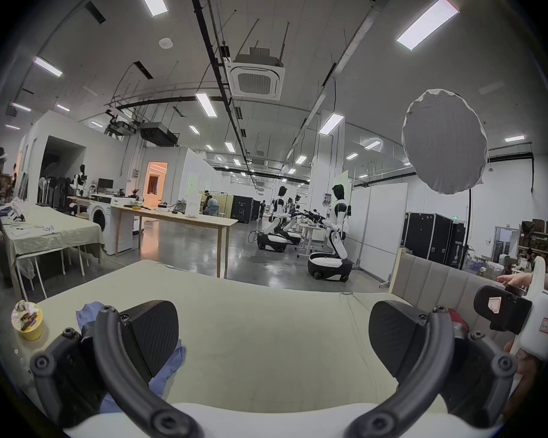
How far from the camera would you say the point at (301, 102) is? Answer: approx. 5.24 meters
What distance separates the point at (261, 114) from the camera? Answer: approx. 6.52 meters
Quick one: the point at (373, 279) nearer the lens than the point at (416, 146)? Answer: nope
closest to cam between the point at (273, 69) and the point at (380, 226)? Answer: the point at (273, 69)
